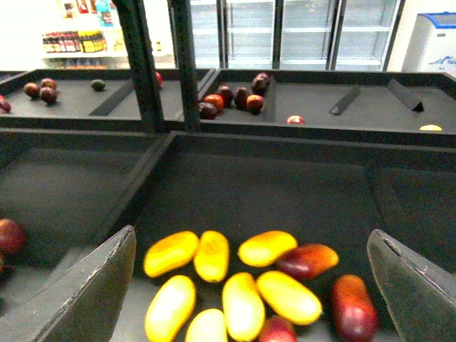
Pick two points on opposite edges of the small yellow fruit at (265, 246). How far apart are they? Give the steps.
Real size: about 6.0 cm
Endpoints: (258, 234), (275, 260)
Size in the image = sqrt((275 - 258)^2 + (260 - 234)^2) = 31 px
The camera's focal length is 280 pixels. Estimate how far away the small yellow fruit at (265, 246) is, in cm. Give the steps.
Depth = focal length * real size / size in the image = 280 * 6.0 / 31 = 54.2 cm
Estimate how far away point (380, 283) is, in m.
0.09
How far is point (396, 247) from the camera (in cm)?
8.6
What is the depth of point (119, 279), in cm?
8.6
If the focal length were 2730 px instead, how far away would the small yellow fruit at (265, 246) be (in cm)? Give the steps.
Depth = focal length * real size / size in the image = 2730 * 6.0 / 31 = 528.4 cm
